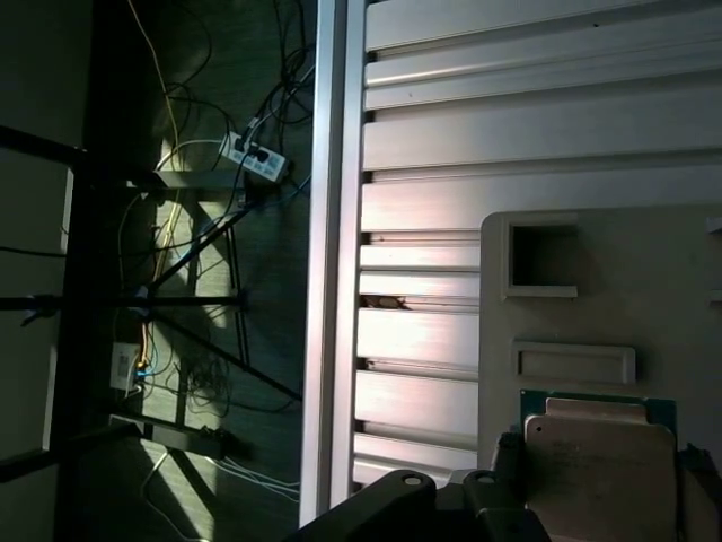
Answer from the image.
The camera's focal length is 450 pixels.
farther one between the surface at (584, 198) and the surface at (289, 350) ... the surface at (289, 350)
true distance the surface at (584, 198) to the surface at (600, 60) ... 0.079 metres
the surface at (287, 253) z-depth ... 1.137 metres
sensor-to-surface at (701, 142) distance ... 0.238 metres
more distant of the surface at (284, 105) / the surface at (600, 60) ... the surface at (284, 105)
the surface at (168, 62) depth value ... 1.209 metres
